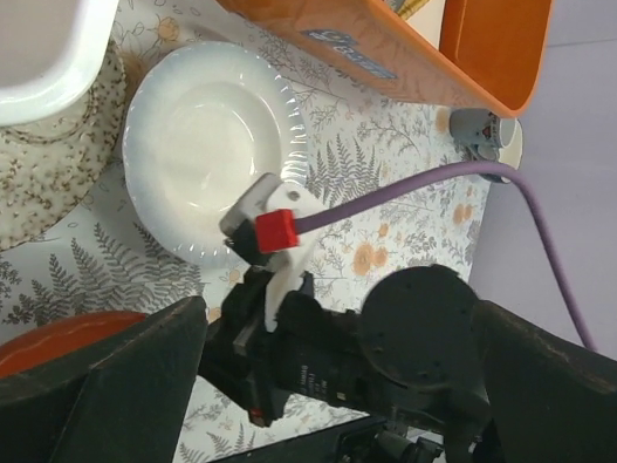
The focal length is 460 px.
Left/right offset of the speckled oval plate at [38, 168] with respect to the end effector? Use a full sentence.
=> The lateral offset of the speckled oval plate at [38, 168] from the gripper fingertips is 20.1 centimeters left.
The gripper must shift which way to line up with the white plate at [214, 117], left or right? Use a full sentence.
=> Measured against the claw, the white plate at [214, 117] lies left.
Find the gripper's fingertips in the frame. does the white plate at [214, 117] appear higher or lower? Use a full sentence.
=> The white plate at [214, 117] is higher in the frame.
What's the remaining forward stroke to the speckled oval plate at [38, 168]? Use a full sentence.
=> The along-axis distance from the fingertips to the speckled oval plate at [38, 168] works out to 15.2 centimeters.
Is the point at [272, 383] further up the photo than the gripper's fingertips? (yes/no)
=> No.
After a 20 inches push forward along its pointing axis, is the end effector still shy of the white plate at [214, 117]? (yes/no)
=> No
